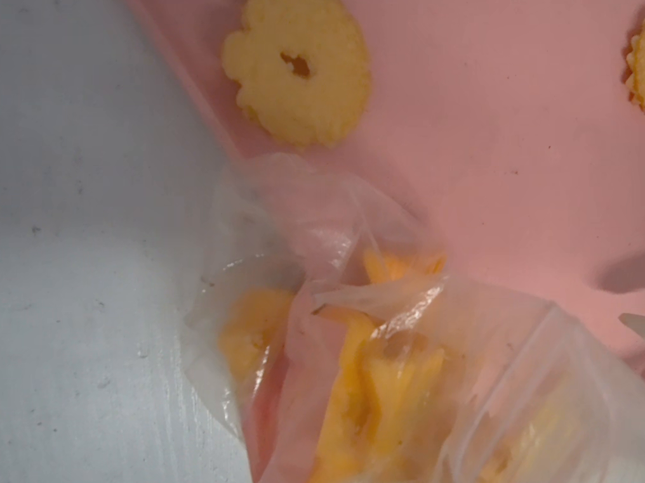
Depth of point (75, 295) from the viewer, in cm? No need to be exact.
15 cm or so.
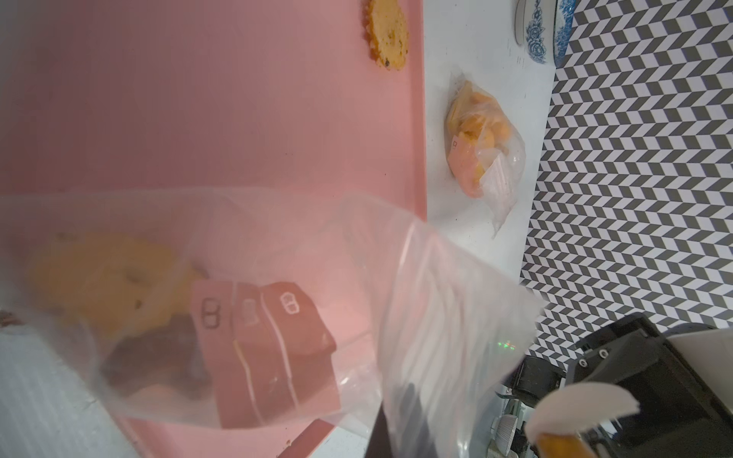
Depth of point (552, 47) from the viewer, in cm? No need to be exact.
34 cm or so.
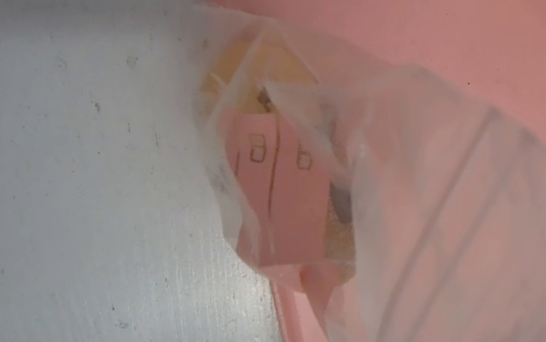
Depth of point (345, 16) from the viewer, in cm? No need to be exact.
18 cm or so.
